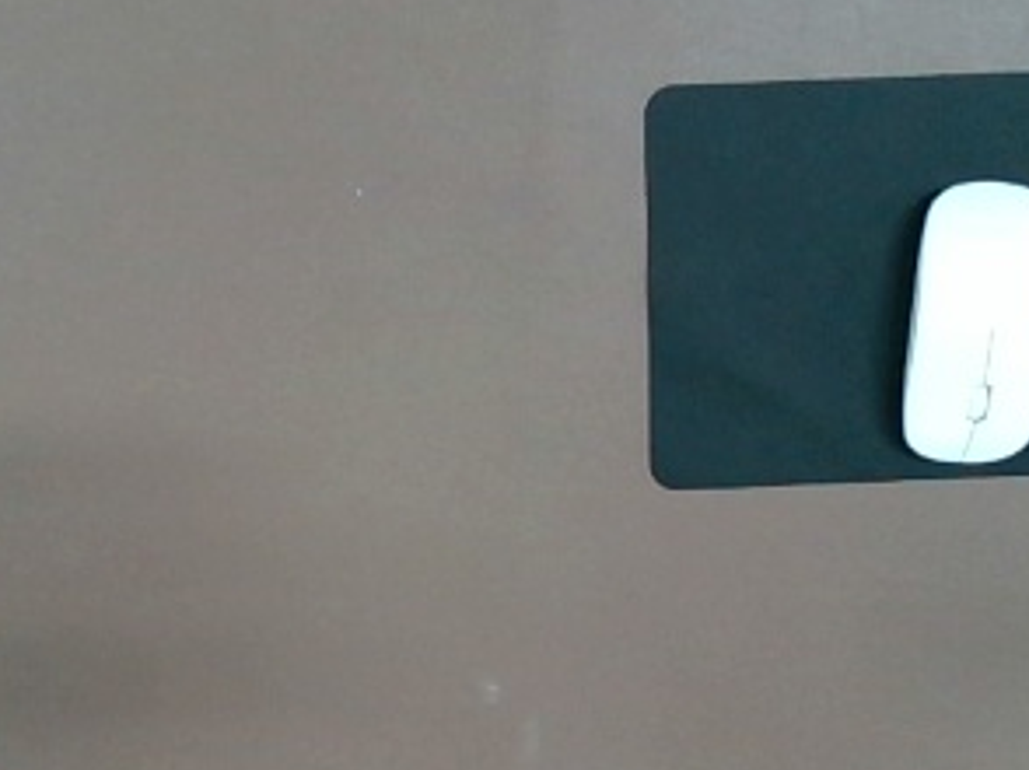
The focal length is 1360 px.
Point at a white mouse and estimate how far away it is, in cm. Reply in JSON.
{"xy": [995, 239], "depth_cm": 53.5}
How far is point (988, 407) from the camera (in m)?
0.55
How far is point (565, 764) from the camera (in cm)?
59.5
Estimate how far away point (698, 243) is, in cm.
54.8
